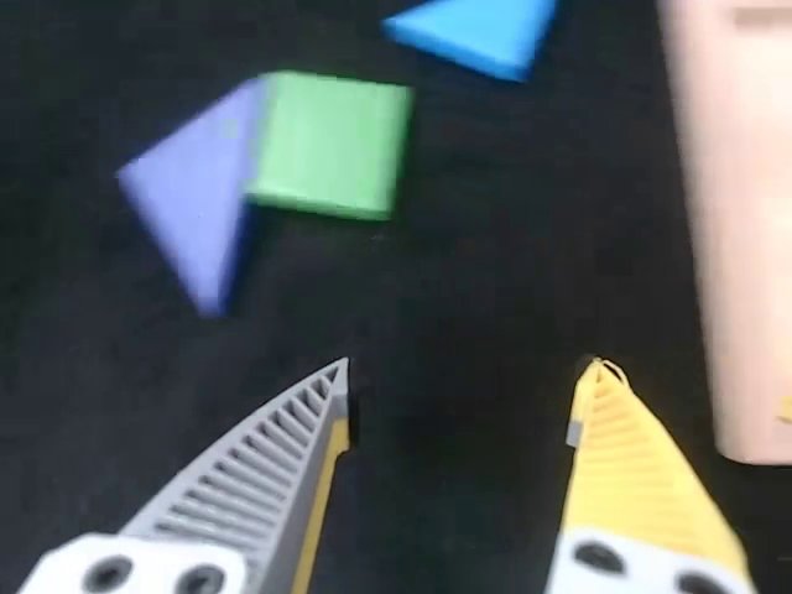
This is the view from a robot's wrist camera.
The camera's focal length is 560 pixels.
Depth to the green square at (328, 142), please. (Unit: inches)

6

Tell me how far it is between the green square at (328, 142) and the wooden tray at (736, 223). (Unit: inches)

4

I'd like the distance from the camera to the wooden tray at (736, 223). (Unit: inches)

6

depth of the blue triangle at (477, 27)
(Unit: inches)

6

